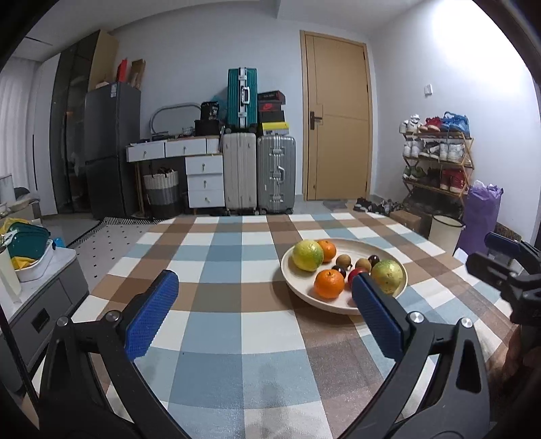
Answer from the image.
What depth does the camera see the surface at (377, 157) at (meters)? It's roughly 2.761 m from the lens.
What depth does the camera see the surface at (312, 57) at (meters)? It's roughly 2.218 m from the lens.
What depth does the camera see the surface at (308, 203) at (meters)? It's roughly 2.707 m from the lens.
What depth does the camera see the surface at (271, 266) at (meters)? It's roughly 0.406 m from the lens.
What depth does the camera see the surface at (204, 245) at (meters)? It's roughly 0.485 m from the lens.
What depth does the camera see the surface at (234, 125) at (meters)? It's roughly 1.982 m from the lens.
